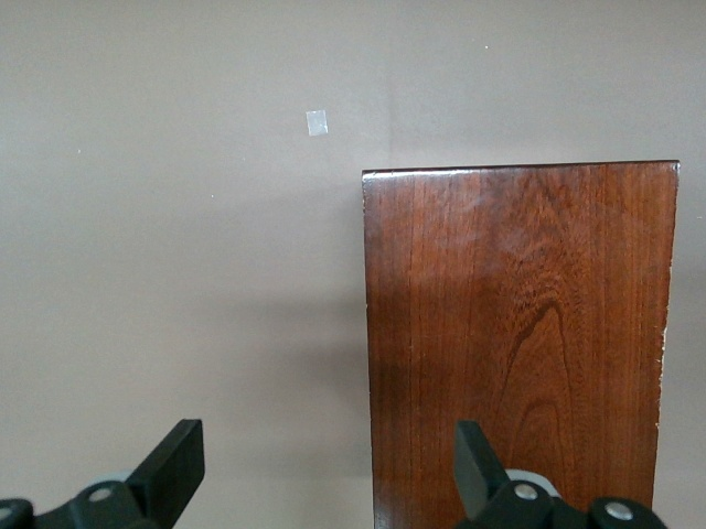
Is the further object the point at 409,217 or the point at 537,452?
the point at 537,452

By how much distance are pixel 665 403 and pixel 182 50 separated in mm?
806

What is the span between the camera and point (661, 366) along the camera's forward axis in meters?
0.368

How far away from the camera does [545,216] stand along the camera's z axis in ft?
1.147

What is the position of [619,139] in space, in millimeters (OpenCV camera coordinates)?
(335, -165, 539)

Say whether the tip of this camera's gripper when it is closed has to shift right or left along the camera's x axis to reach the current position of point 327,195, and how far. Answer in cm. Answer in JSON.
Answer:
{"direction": "left", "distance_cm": 2.8}

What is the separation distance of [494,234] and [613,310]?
0.122 m

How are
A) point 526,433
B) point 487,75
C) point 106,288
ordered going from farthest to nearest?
point 106,288 > point 487,75 > point 526,433

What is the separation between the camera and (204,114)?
54.7cm

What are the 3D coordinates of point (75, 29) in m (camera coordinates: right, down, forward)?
(-0.354, -0.303, 0.534)

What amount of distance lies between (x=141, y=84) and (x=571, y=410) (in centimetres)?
61.3

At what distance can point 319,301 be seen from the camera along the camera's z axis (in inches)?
22.90

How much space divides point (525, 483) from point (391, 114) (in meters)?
0.496

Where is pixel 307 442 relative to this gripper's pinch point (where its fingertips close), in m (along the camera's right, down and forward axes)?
(-0.061, 0.188, 0.450)

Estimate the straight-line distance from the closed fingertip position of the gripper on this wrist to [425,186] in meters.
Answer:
0.235

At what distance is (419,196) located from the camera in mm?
350

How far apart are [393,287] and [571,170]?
17.3cm

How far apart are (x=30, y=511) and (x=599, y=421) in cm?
41.0

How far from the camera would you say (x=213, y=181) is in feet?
1.837

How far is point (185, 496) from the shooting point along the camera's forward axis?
137 mm

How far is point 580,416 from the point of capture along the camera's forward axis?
37.6 cm

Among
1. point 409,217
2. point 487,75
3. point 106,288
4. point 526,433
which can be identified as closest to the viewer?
point 409,217

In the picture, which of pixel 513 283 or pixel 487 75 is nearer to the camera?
pixel 513 283

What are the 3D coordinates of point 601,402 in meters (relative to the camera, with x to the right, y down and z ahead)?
(0.216, 0.118, 0.374)

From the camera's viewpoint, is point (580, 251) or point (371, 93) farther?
point (371, 93)

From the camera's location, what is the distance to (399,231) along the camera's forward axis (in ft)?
1.162

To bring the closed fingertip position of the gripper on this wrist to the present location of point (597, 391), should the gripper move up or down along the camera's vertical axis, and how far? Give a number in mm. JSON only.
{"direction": "down", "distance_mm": 45}
